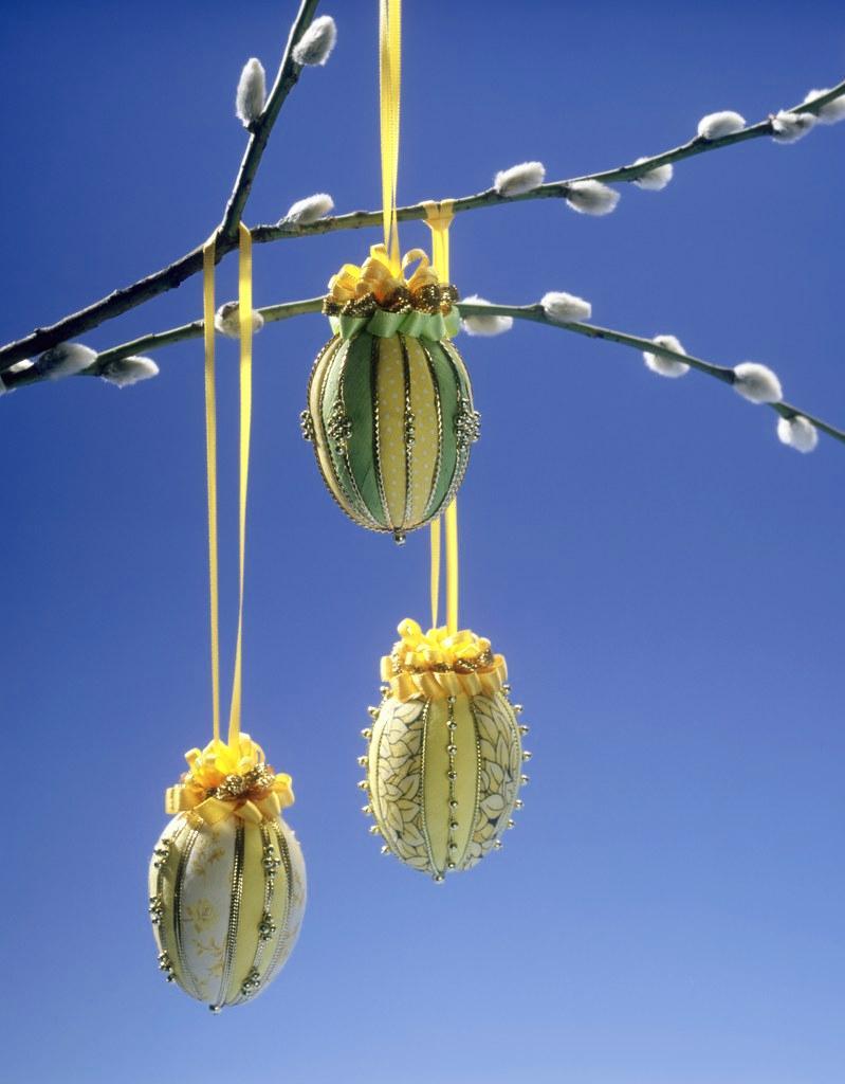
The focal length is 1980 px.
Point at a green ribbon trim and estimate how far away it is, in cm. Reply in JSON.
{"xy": [399, 324], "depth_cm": 71.4}
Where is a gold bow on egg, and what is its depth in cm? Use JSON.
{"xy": [388, 286], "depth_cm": 71.5}
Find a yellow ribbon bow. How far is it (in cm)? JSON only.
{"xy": [230, 783], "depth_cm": 71.4}
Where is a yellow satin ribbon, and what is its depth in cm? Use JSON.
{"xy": [212, 461], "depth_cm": 70.4}
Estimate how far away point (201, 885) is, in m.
0.707
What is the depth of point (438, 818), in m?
0.780
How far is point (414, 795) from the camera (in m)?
0.779
